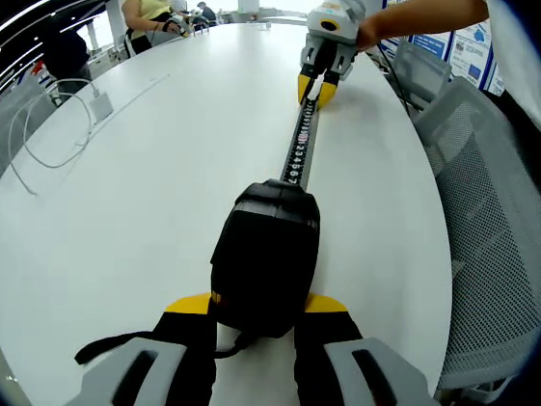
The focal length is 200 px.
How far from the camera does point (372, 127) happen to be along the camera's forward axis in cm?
28.3

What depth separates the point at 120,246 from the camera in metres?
0.157

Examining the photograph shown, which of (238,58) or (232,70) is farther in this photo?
(238,58)

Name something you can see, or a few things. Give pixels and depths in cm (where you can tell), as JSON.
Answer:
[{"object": "case", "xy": [265, 255], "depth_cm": 7.5}, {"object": "mesh chair", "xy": [499, 227]}]

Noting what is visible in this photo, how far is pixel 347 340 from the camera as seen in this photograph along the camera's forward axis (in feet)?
0.215

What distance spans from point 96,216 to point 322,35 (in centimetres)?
40.0

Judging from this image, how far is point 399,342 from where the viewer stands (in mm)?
118

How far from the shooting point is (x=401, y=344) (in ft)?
0.383

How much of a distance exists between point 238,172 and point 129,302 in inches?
6.67

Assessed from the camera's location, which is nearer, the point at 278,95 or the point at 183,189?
the point at 183,189

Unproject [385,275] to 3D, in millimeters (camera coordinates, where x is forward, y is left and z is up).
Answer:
(154, -103, -65)

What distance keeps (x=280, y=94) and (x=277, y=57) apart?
29.0 cm

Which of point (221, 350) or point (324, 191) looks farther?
point (324, 191)

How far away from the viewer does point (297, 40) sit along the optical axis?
727 millimetres

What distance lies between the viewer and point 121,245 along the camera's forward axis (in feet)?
0.518

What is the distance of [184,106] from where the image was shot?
0.300 m

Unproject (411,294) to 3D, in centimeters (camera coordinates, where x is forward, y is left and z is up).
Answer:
(14.4, -13.3, -8.6)

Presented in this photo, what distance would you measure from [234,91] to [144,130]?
0.578ft
